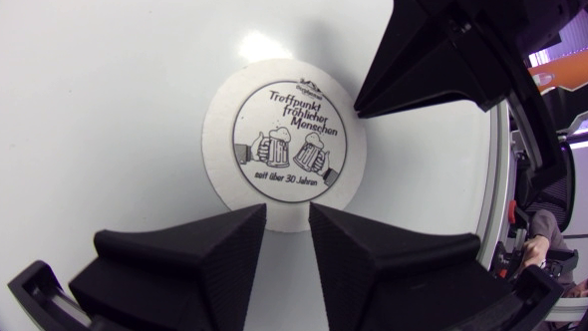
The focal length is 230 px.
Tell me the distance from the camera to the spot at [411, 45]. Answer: 9cm.
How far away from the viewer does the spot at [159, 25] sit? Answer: 10cm.
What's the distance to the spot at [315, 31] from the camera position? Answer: 14cm.
